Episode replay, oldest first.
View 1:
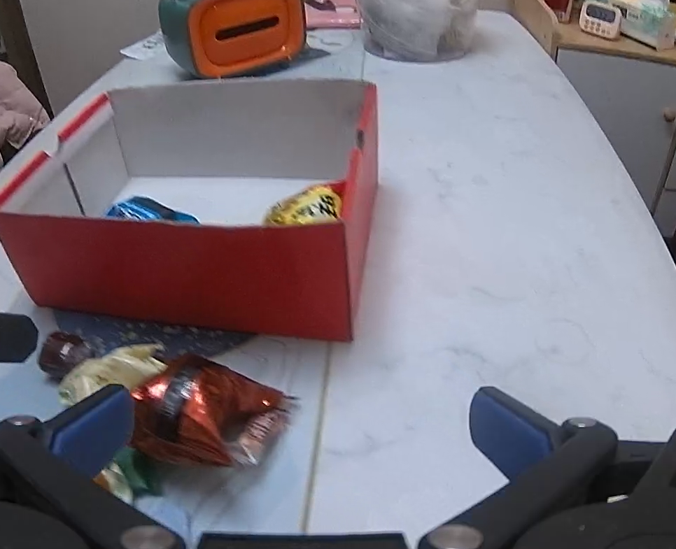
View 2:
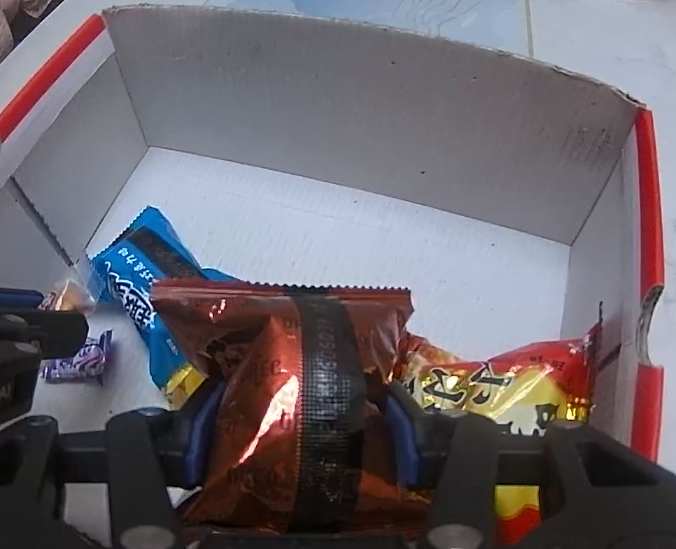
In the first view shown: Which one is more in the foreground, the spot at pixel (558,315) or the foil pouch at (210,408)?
foil pouch at (210,408)
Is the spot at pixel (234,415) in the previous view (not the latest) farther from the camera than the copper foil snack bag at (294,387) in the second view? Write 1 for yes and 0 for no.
1
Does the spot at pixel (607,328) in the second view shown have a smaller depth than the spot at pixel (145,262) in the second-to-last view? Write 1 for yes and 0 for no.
1
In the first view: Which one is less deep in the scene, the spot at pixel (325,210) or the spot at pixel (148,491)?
spot at pixel (148,491)
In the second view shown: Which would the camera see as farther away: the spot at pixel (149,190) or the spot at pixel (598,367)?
spot at pixel (149,190)
